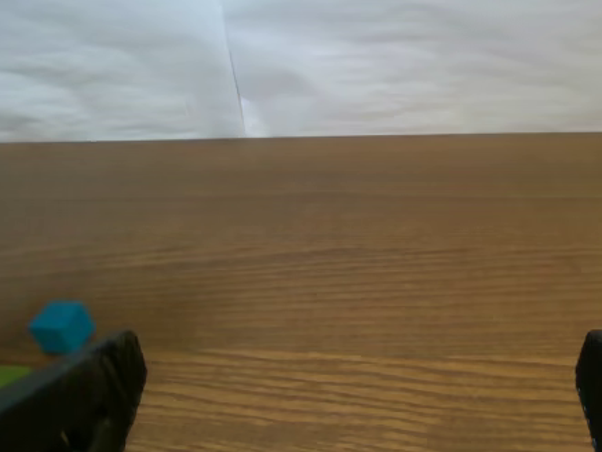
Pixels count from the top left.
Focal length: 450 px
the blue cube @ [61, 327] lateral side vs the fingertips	left
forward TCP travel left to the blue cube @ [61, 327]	6.5 in
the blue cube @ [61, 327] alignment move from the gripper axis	8.5 in to the left, then 5.8 in down
